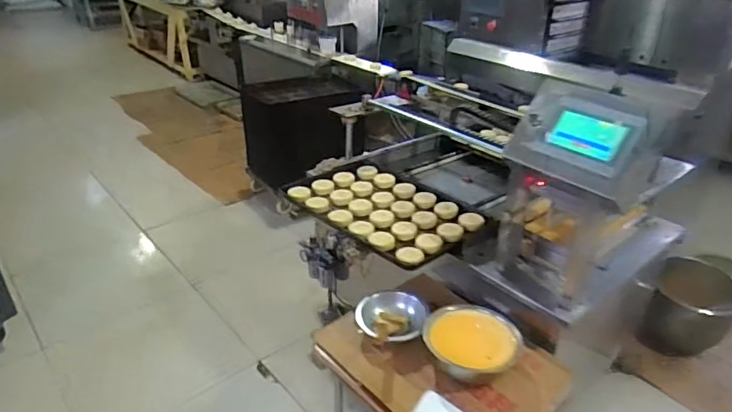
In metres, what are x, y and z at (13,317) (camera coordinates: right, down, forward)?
(-1.406, 0.447, 2.089)

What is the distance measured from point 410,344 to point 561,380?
0.367 metres

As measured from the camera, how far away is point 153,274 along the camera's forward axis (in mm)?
2409

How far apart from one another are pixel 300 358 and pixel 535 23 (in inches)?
74.22

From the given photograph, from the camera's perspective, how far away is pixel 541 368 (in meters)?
1.192

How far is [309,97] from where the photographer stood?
9.399 feet

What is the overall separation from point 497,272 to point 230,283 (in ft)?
4.563

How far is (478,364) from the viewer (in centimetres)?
115.4

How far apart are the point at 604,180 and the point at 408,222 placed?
0.608 meters

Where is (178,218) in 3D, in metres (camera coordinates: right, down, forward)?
(-1.011, 0.069, 2.803)

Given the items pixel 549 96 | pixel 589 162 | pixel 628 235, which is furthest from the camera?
pixel 628 235

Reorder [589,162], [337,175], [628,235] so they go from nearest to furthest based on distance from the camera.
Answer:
[589,162] → [628,235] → [337,175]

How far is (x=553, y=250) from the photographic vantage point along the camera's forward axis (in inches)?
56.39

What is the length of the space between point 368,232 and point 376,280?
0.426m

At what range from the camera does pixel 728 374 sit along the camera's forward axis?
1.868m

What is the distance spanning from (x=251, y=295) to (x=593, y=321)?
4.629ft

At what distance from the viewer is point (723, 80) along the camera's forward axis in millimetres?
2061

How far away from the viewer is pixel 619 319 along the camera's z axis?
180.2 centimetres

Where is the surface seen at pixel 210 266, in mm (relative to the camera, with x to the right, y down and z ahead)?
(-738, 288, 2451)

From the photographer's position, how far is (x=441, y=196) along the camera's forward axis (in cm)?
164.8

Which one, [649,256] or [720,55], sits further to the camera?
[720,55]

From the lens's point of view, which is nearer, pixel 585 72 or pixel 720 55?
pixel 720 55
